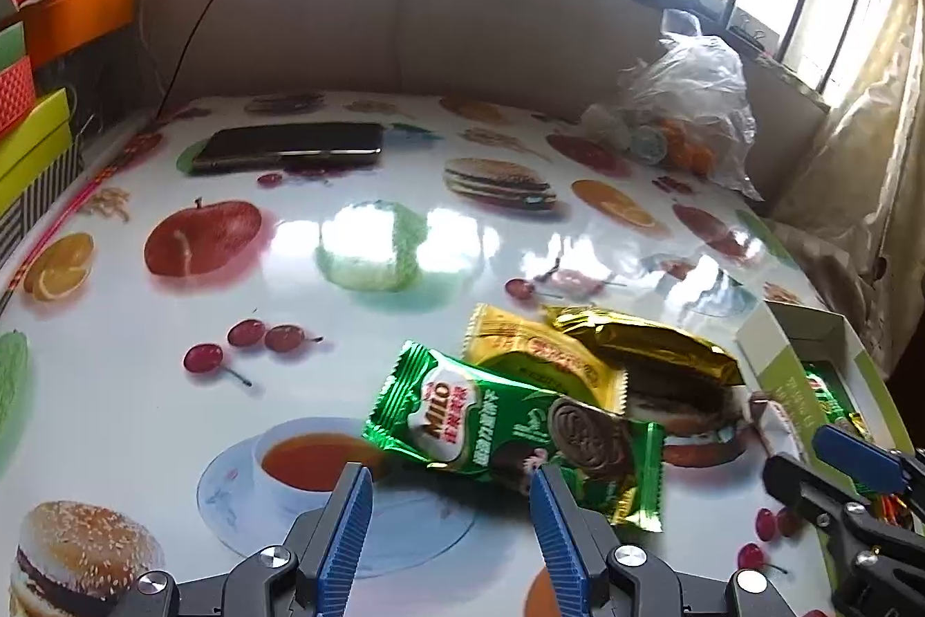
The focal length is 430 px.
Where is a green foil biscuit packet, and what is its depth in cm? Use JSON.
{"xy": [448, 413], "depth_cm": 16.8}
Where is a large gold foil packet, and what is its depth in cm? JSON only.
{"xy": [613, 335], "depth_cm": 20.4}
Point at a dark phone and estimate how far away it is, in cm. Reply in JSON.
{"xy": [298, 142], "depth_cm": 30.5}
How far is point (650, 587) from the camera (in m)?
0.067
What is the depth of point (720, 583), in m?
0.069
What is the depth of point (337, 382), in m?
0.184
